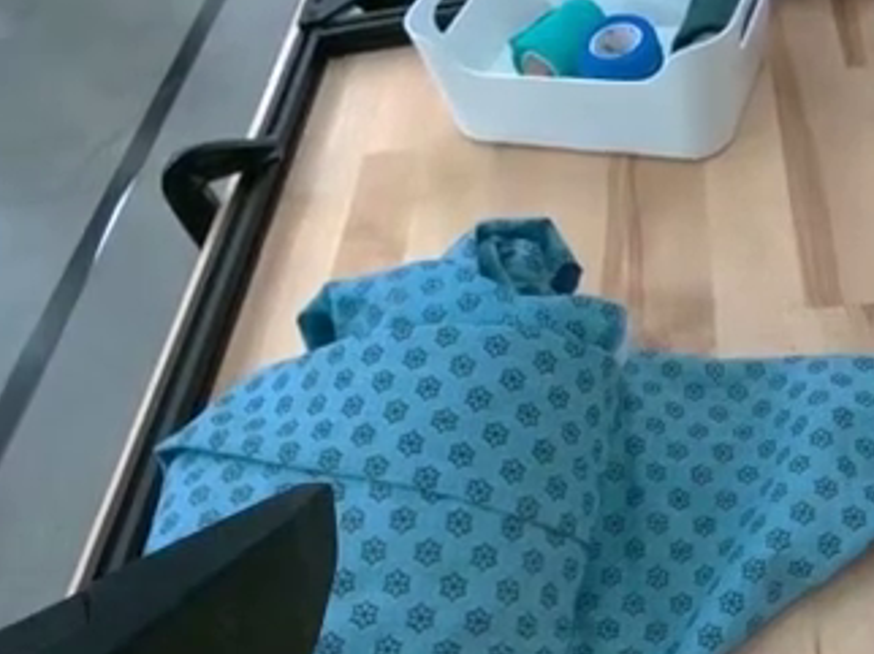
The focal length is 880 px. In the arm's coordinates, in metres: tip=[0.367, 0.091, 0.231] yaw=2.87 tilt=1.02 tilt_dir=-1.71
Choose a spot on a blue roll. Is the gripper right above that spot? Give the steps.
Blue roll: at (628, 50)
Where the gripper would land: below the picture
Gap right in the picture: about -0.018 m
Gap up in the picture: about 0.384 m
Picture right, in the arm's axes = (cos(yaw), sin(yaw)) = (cos(2.87), sin(2.87)) = (-0.963, 0.268)
Picture up, in the arm's axes = (-sin(yaw), cos(yaw)) = (-0.268, -0.963)
Move = gap right * picture right + gap up * picture up = -0.018 * (-0.963, 0.268) + 0.384 * (-0.268, -0.963) = (-0.086, -0.375) m
Target = tip + move = (0.367, 0.091) + (-0.086, -0.375) = (0.281, -0.284) m
Length of the move = sqrt((-0.086)^2 + (-0.375)^2) = 0.385 m
Lined up (within 0.02 m)? 0.385 >= 0.02, so no
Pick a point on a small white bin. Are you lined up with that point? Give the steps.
Small white bin: at (603, 107)
Where the gripper would land: below the picture
Gap right in the picture: about -0.035 m
Gap up in the picture: about 0.357 m
Picture right, in the arm's axes = (cos(yaw), sin(yaw)) = (cos(2.87), sin(2.87)) = (-0.963, 0.268)
Picture up, in the arm's axes = (-sin(yaw), cos(yaw)) = (-0.268, -0.963)
Move = gap right * picture right + gap up * picture up = -0.035 * (-0.963, 0.268) + 0.357 * (-0.268, -0.963) = (-0.062, -0.353) m
Target = tip + move = (0.367, 0.091) + (-0.062, -0.353) = (0.305, -0.262) m
Length of the move = sqrt((-0.062)^2 + (-0.353)^2) = 0.358 m
Lined up (within 0.02 m)? 0.358 >= 0.02, so no
